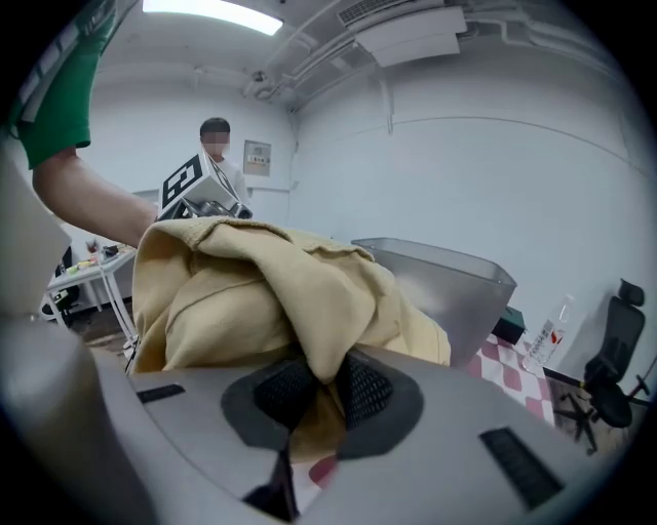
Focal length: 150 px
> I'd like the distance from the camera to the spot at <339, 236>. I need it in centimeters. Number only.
210.7
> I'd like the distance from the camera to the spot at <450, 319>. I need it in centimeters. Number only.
22.9
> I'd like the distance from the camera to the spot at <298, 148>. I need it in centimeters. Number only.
229.4
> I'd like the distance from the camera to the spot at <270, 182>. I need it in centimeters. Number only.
230.4
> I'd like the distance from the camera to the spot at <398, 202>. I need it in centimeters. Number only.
145.7
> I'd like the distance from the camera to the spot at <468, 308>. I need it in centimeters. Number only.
20.3
